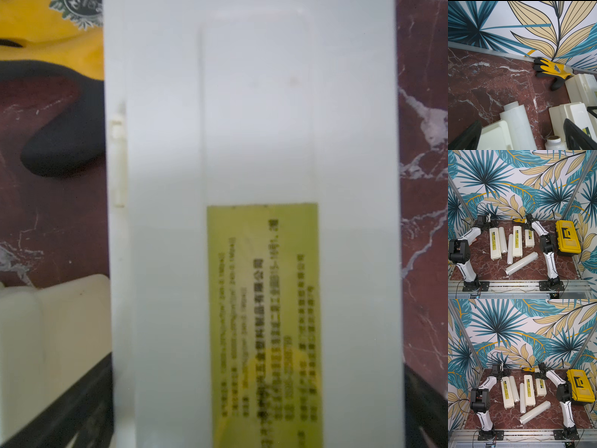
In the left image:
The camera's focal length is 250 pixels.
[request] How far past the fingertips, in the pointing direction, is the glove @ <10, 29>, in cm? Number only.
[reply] 11.4
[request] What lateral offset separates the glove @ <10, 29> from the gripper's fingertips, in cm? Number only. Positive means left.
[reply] 14.0
